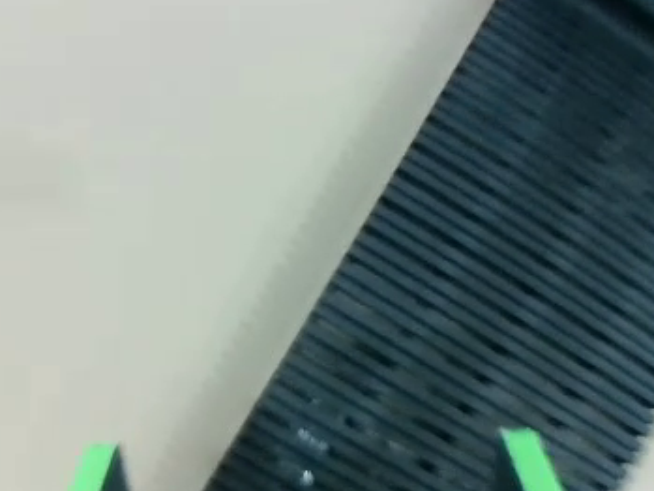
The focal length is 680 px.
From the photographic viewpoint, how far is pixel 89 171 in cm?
32.0

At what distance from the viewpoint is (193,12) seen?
0.34m

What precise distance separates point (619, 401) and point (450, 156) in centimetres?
14.5

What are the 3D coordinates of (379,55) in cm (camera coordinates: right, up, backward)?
(2.8, 9.9, -34.2)

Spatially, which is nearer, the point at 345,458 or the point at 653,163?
the point at 345,458

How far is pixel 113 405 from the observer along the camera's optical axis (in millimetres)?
305

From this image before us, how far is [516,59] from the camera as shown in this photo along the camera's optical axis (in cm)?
32.2

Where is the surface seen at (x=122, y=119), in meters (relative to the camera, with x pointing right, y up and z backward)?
(-0.102, 0.064, -0.326)

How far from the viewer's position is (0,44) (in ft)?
1.07

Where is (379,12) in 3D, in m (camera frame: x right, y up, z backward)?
(0.029, 0.124, -0.346)

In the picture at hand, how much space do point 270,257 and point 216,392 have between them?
69mm

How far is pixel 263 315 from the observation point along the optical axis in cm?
31.6

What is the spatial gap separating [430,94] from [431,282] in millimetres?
101

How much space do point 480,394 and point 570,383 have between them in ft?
0.15

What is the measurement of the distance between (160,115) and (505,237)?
0.18m

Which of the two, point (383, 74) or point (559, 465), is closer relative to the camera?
point (559, 465)

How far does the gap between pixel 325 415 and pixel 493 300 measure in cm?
9.3

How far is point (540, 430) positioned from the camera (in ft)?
0.98

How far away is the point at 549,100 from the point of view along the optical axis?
32.0 centimetres

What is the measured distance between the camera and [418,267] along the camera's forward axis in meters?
0.31

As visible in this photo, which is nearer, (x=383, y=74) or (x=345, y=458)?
(x=345, y=458)
